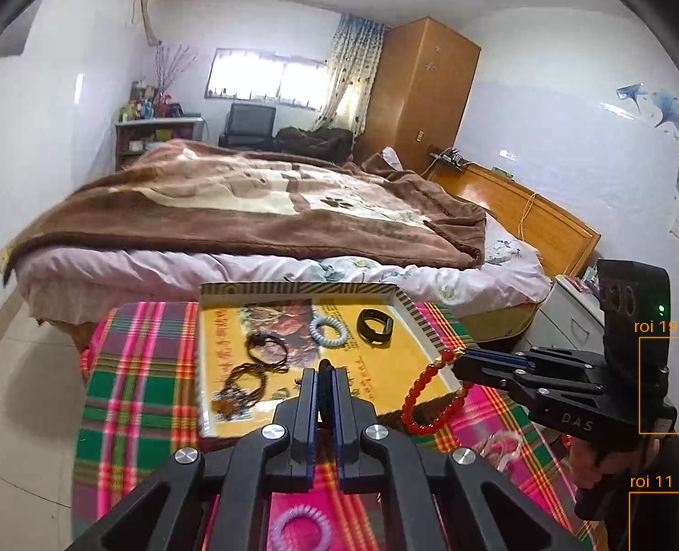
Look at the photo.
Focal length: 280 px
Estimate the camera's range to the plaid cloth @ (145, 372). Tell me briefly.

About 251 millimetres.

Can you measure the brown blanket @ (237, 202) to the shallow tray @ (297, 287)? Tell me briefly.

Close to 578 millimetres.

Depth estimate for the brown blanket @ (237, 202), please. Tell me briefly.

865 millimetres.

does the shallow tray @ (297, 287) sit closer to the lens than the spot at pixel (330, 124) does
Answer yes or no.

yes

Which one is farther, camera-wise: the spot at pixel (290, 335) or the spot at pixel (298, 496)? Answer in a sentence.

The spot at pixel (290, 335) is further away.

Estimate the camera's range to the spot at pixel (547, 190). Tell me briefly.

1298 millimetres from the camera.

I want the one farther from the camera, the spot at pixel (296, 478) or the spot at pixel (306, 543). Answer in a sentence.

The more distant is the spot at pixel (306, 543).

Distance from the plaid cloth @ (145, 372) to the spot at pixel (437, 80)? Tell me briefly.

About 2475 millimetres apart.

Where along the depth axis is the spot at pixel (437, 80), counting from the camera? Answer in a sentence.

It's 1763 millimetres away.

